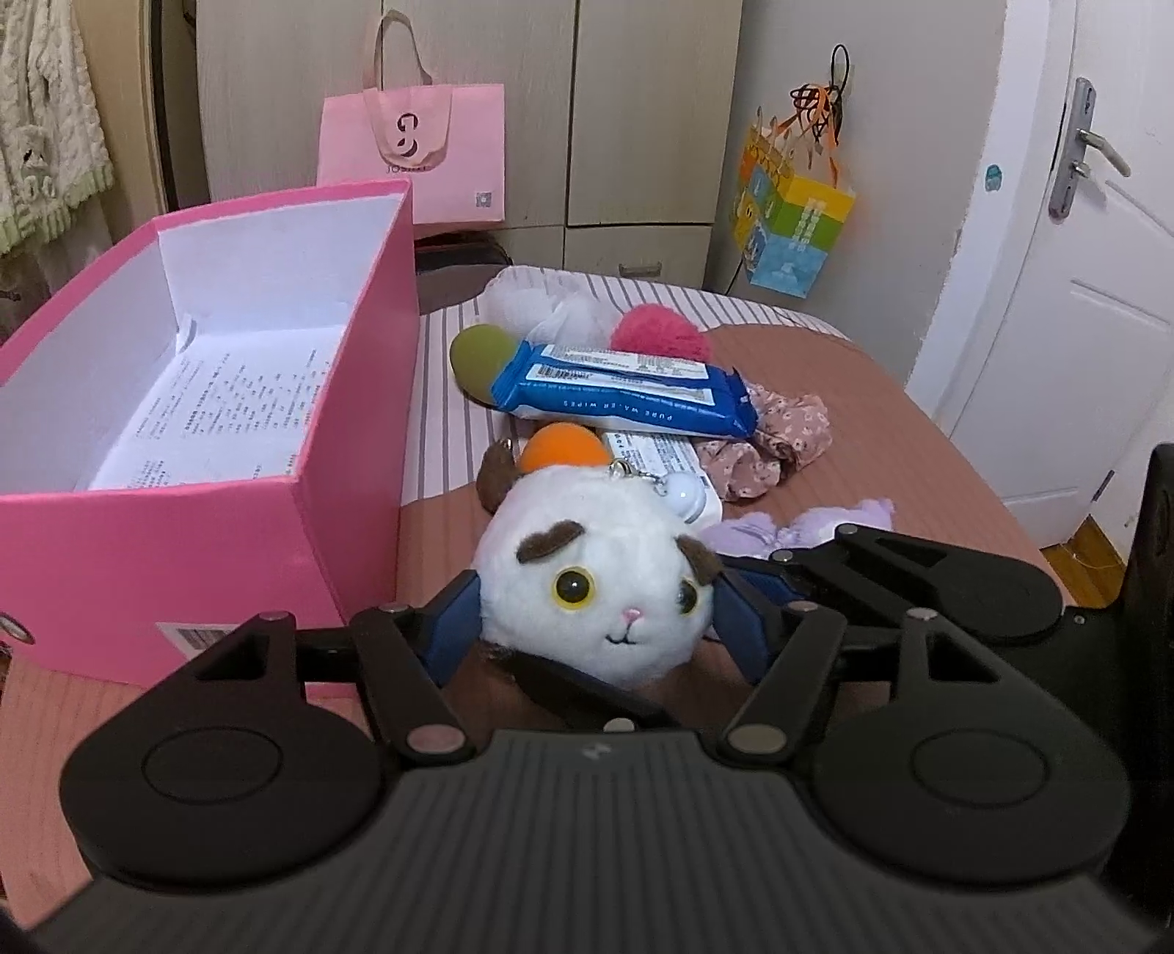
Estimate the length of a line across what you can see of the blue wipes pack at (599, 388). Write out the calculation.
Actual span ≈ 12.7 cm
Opposite edges: (495, 378), (752, 405)
Apparent span = sqrt((752 - 495)^2 + (405 - 378)^2) = 258 px
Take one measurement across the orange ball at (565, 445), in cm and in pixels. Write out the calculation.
Actual span ≈ 3.4 cm
Opposite edges: (523, 449), (601, 442)
Apparent span = sqrt((601 - 523)^2 + (449 - 442)^2) = 78 px
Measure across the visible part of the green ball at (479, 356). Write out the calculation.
Actual span ≈ 4.1 cm
Opposite edges: (465, 392), (493, 325)
Apparent span = sqrt((493 - 465)^2 + (392 - 325)^2) = 73 px
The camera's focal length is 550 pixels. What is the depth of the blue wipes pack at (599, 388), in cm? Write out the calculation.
Distance from the camera = focal length * actual span / apparent span = 550 * 12.7 / 258 = 27.1 cm
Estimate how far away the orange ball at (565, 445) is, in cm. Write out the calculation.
Distance from the camera = focal length * actual span / apparent span = 550 * 3.4 / 78 = 24.0 cm
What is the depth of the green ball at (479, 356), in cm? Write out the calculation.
Distance from the camera = focal length * actual span / apparent span = 550 * 4.1 / 73 = 30.9 cm
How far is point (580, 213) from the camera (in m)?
1.041
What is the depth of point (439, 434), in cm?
29.0
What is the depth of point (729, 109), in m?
0.976
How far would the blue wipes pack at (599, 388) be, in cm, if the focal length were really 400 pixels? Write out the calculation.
Distance from the camera = focal length * actual span / apparent span = 400 * 12.7 / 258 = 19.7 cm
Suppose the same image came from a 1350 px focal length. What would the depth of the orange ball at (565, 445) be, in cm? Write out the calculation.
Distance from the camera = focal length * actual span / apparent span = 1350 * 3.4 / 78 = 58.8 cm
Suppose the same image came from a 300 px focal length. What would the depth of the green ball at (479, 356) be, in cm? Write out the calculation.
Distance from the camera = focal length * actual span / apparent span = 300 * 4.1 / 73 = 16.8 cm
